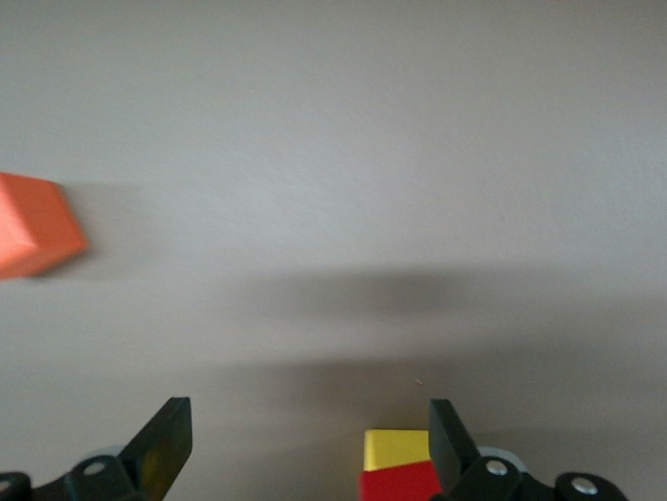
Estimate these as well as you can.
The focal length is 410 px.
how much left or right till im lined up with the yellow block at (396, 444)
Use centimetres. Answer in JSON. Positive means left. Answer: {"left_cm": -4.9}
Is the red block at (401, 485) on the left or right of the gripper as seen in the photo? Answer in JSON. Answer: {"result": "right"}
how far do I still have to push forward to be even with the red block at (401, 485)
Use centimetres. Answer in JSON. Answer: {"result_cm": 4.4}
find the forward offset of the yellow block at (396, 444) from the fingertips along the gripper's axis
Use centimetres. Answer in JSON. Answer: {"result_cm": 9.2}
